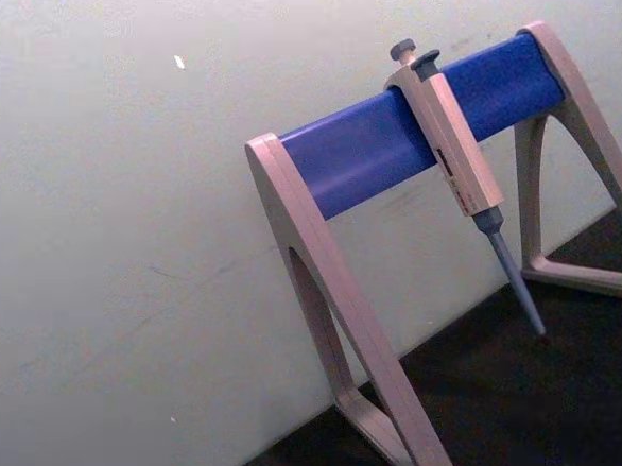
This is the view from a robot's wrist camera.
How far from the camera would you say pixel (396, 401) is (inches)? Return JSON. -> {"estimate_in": 11.4}
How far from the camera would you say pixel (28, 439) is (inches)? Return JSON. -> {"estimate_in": 14.7}
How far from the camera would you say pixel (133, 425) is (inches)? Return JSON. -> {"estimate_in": 16.3}
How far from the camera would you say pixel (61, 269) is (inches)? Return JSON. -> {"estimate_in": 14.7}
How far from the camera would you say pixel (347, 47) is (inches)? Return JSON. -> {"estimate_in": 18.9}
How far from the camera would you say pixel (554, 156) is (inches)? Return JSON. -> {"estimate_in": 24.0}
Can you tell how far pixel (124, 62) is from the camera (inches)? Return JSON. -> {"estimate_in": 15.1}
